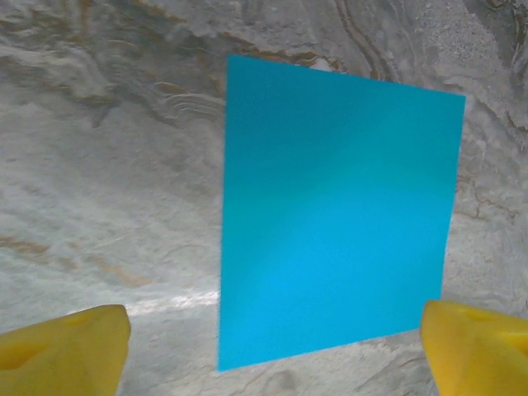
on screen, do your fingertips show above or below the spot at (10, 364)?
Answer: In the image, the fingertips are above the spot at (10, 364).
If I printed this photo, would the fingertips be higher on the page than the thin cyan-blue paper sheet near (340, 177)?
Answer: No.
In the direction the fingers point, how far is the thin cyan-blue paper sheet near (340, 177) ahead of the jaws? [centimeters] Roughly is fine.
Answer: Looks like 14 cm.
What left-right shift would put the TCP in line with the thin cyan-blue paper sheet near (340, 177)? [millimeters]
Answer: 47 mm to the right or so.
